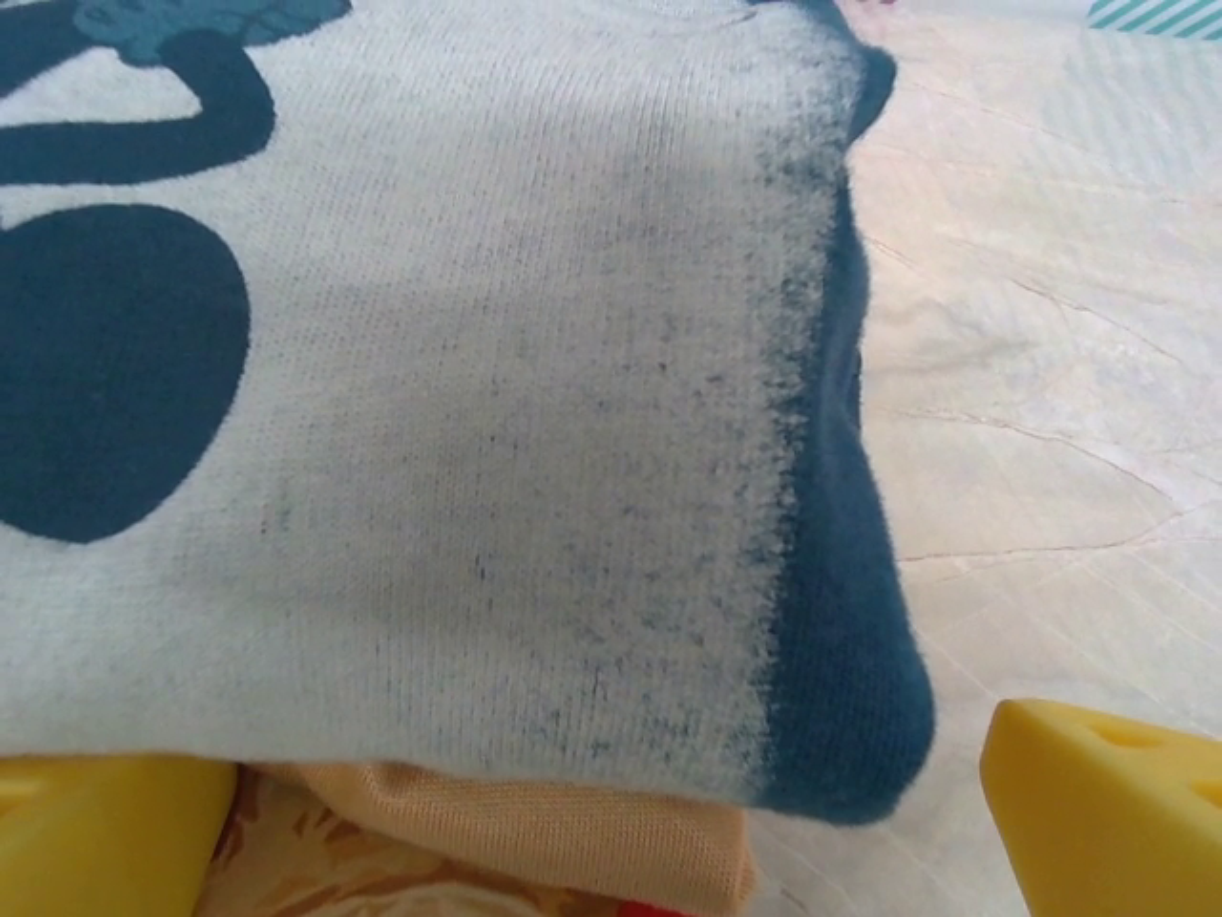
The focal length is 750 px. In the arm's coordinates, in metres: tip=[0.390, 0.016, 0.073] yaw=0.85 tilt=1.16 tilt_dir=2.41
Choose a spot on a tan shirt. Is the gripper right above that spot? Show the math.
Tan shirt: pixel (543, 845)
Going straight down, the gripper lands at: (594, 855)
Error right in the image ≈ -0.007 m
Error up in the image ≈ -0.014 m
Image right, in the arm's axes = (cos(yaw), sin(yaw)) = (cos(0.85), sin(0.85)) = (0.660, 0.751)
Image up, in the arm's axes = (-sin(yaw), cos(yaw)) = (-0.751, 0.660)
Move = error right · image right + error up · image up = -0.007 · (0.660, 0.751) + (-0.014) · (-0.751, 0.660) = (0.006, -0.014) m
New position = tip + move = (0.390, 0.016) + (0.006, -0.014) = (0.396, 0.002) m
Distance to move = √(0.006² + (-0.014)²) = 0.015 m
Lined up (within 0.02 m)? 0.015 < 0.02, so yes
